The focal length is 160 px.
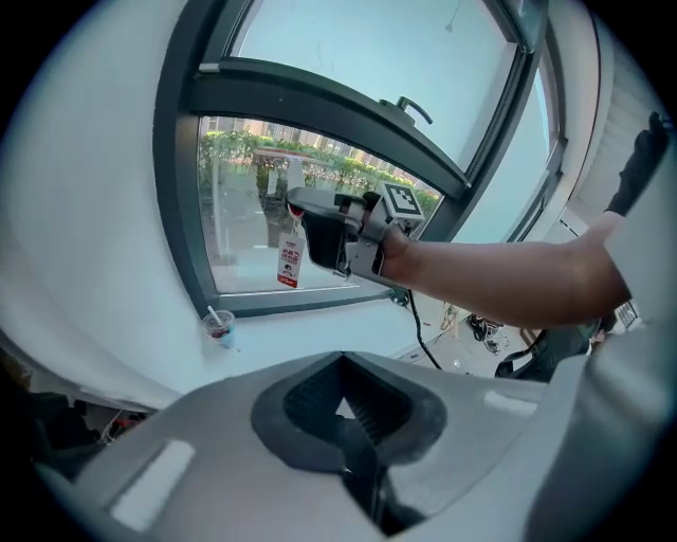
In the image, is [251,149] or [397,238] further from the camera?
[251,149]

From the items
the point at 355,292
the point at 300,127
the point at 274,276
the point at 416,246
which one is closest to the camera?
the point at 416,246

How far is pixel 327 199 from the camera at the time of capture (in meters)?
0.196

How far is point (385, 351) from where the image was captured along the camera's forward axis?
0.657m

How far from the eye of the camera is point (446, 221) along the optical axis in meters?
0.632

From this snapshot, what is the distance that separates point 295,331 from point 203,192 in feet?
1.833

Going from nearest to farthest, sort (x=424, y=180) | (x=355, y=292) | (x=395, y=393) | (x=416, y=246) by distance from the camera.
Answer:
(x=395, y=393), (x=416, y=246), (x=424, y=180), (x=355, y=292)

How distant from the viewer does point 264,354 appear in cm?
49.7

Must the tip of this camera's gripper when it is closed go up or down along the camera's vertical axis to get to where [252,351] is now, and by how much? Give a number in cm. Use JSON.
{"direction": "down", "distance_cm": 22.6}

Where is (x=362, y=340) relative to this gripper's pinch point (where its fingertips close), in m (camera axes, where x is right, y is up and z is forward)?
(0.083, -0.244, 0.555)

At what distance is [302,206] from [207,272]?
43.4 centimetres

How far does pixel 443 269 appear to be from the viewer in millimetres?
172

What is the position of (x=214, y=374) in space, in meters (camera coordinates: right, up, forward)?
(-0.408, -0.326, 0.379)

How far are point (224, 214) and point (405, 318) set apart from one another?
94.6cm

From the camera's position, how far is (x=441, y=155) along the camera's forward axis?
1.231ft

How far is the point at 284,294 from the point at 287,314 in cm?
8.6

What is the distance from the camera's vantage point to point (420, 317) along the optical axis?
88.7 cm

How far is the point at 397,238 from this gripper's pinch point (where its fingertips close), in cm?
14.3

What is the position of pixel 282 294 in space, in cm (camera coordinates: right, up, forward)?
(-24.8, -9.4, 64.9)

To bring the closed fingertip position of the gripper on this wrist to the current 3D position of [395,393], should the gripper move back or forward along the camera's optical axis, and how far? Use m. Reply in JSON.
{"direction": "back", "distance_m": 0.049}

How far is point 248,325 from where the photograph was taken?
548 millimetres

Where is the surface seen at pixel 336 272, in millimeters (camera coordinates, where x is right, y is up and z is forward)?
(-7, 0, 242)

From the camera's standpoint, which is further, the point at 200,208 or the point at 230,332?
the point at 230,332

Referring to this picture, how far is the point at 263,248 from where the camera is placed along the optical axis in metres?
0.520

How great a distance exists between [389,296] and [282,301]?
615mm

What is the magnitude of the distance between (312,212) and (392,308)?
2.635ft
